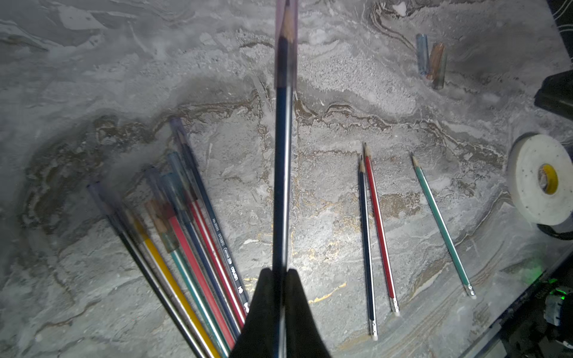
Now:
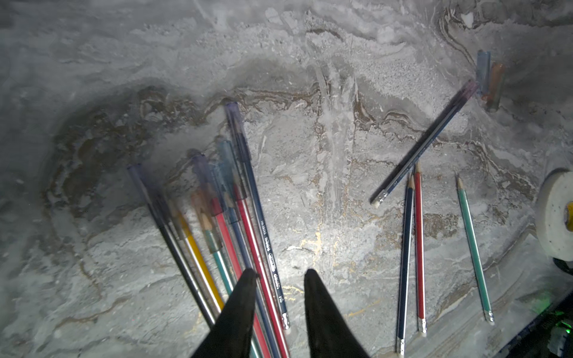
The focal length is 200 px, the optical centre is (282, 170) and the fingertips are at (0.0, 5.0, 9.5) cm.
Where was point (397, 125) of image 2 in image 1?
[340, 115]
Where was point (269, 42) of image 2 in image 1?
[205, 62]
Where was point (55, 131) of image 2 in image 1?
[26, 164]
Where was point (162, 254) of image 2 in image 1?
[125, 259]
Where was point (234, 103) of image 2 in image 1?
[178, 118]
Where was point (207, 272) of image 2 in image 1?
[168, 272]
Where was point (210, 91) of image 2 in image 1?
[156, 112]
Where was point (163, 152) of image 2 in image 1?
[119, 170]
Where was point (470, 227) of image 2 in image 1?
[432, 202]
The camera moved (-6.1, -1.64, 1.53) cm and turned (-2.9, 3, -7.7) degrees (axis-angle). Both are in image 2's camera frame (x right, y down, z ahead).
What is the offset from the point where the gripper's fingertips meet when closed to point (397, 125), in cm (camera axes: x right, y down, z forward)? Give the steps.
In image 1: (340, 115)
Lens distortion: small
With the camera's turn undone = (340, 115) rotated by (2.9, -3, 7.7) degrees = (337, 113)
Disparity in x = 337 - 397 = -60 px
Pixels from centre = 337 - 282 = 55 px
Depth = (focal length · move right - pixels from centre · move ahead) / disparity = (200 · (-6.1) - 55 · 1.53) / (-60) = (-1220 - 84.15) / (-60) = -1304.15 / (-60) = 21.7 cm
Right of the camera ≈ 12.5 cm
Down from the camera ≈ -4.5 cm
From the fingertips = (right, down, depth) - fingertips = (12.5, -4.5, 21.7) - (0.0, 5.0, 9.5) = (12.5, -9.5, 12.2) cm
If I closed now, would that point be between the fingertips? no
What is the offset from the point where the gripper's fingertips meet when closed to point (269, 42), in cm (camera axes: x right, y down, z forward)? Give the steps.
In image 1: (205, 62)
Lens distortion: small
With the camera's turn undone = (205, 62) rotated by (2.9, -3, 7.7) degrees = (207, 35)
Disparity in x = 207 - 269 = -62 px
Pixels from centre = 207 - 282 = -75 px
Depth = (focal length · move right - pixels from centre · move ahead) / disparity = (200 · (-6.1) - (-75) · 1.53) / (-62) = (-1220 - (-114.75)) / (-62) = -1105.25 / (-62) = 17.8 cm
Right of the camera ≈ -1.2 cm
Down from the camera ≈ -10.6 cm
From the fingertips = (right, down, depth) - fingertips = (-1.2, -10.6, 17.8) - (0.0, 5.0, 9.5) = (-1.2, -15.6, 8.3) cm
If I closed now, would that point be between the fingertips? no
